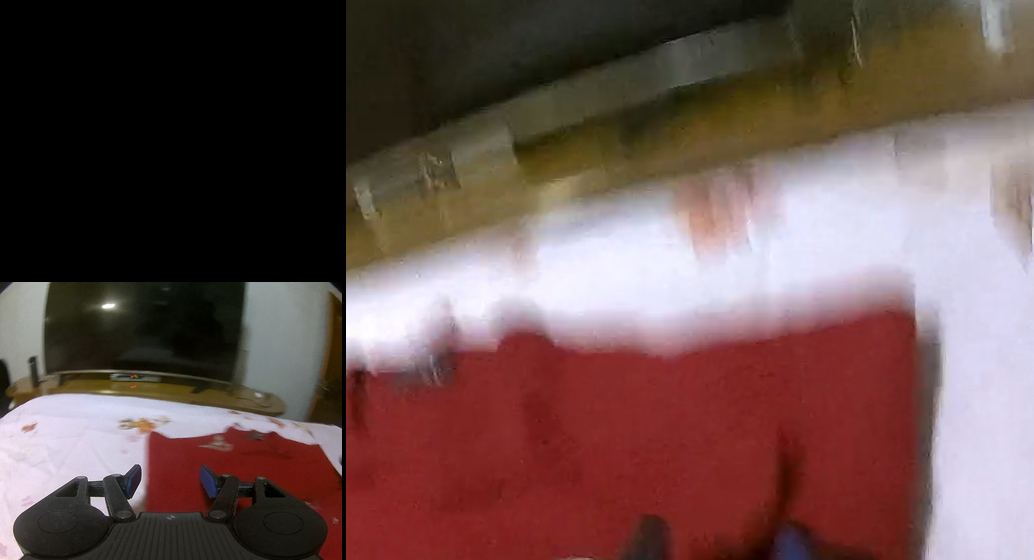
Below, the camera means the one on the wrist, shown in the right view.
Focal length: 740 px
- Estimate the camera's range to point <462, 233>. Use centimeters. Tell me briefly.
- From where the picture was taken, point <462, 233> is about 85.1 centimeters away.
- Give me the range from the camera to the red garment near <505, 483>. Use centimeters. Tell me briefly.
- From where the picture was taken, the red garment near <505, 483> is about 22.6 centimeters away.
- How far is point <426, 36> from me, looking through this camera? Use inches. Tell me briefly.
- Point <426, 36> sits 34.6 inches from the camera.
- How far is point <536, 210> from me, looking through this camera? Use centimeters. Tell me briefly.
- Along the camera's viewing axis, point <536, 210> is 81.5 centimeters out.
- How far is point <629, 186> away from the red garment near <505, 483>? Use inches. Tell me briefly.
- Point <629, 186> and the red garment near <505, 483> sit about 22.1 inches from each other.
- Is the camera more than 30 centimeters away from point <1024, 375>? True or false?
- false
